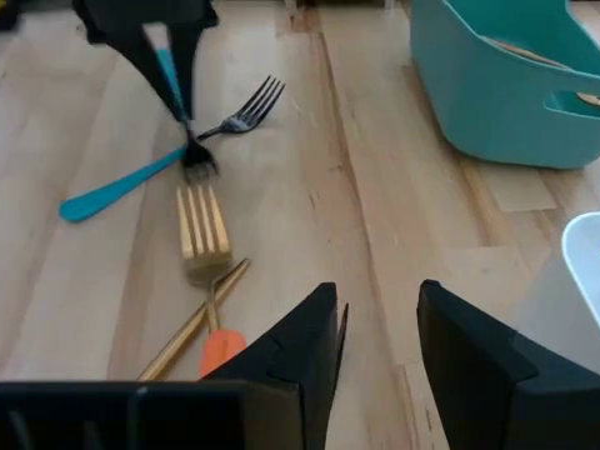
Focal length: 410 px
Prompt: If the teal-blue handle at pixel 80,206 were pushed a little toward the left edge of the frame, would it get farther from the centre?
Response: yes

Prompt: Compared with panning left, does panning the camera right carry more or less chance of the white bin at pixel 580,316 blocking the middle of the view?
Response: more

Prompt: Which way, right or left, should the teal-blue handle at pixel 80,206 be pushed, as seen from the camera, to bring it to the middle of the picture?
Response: right

